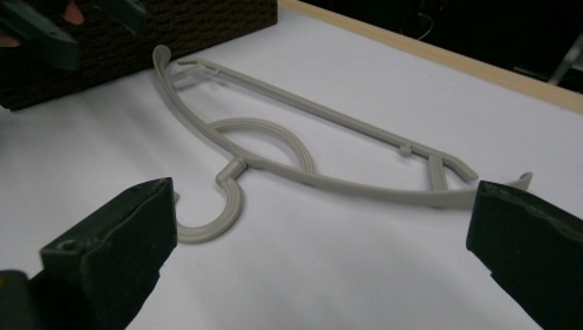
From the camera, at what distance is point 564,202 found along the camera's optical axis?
0.226 m

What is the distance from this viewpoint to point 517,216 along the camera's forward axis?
73 mm

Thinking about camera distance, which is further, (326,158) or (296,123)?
(296,123)

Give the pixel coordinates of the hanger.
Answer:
(274, 147)

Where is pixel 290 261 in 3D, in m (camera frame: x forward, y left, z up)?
(0.199, 0.000, -0.064)

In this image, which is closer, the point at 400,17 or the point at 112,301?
the point at 112,301

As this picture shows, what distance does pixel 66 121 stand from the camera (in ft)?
1.029

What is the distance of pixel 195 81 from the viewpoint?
0.363m

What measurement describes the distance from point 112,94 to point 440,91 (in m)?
0.379

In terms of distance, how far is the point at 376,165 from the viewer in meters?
0.258

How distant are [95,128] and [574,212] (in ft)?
1.393

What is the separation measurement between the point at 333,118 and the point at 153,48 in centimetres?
25.1

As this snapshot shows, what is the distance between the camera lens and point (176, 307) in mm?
181

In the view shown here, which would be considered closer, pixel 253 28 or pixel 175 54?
pixel 175 54

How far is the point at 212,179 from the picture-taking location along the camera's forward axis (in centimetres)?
25.2

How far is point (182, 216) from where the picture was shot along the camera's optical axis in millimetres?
226

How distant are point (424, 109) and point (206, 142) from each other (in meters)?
0.225

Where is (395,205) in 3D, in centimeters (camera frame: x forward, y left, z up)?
(22.8, -8.1, -3.0)
